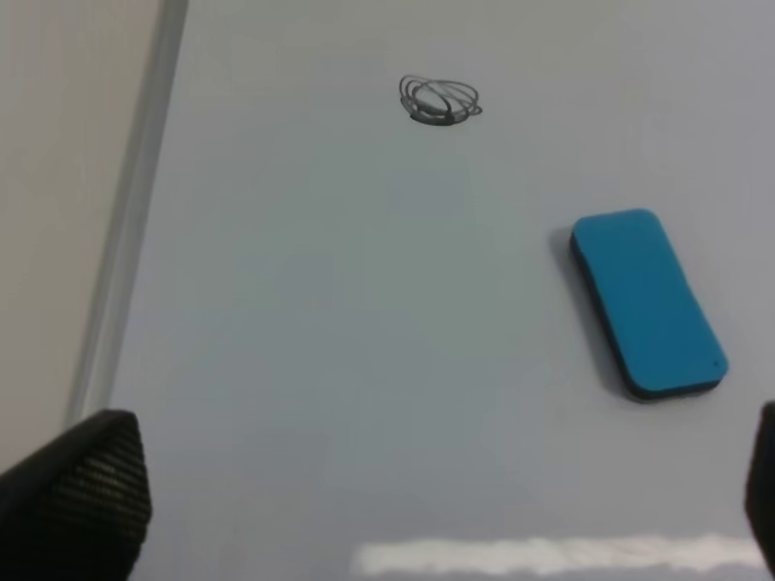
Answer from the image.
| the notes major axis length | 6.4 centimeters |
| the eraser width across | 5.9 centimeters |
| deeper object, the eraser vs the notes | the notes |
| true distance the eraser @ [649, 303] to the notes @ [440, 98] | 23.2 centimeters |
